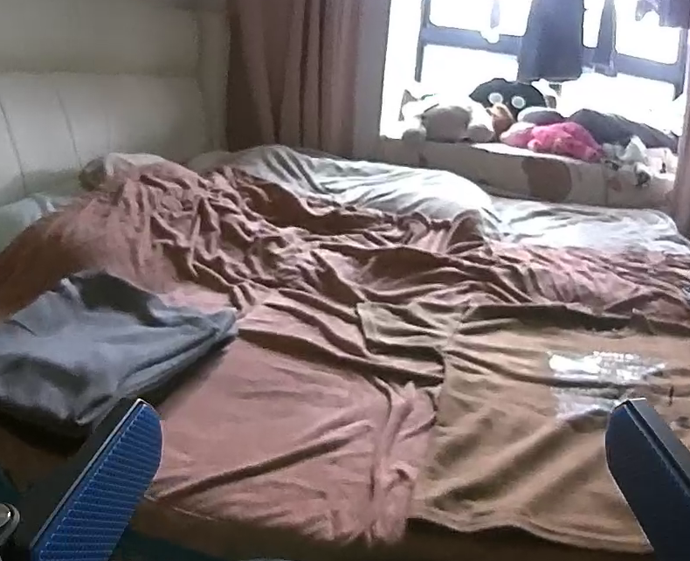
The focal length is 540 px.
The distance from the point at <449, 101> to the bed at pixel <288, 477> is 1.7 m.
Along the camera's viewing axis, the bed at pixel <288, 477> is 0.5 m out.
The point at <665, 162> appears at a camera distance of 1.9 m.
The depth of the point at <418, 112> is 2.0 m.
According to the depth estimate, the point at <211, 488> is 0.4 m from the camera.
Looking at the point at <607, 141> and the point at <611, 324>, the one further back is the point at <607, 141>.
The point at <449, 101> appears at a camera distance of 1.9 m.
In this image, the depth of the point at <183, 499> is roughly 0.4 m.
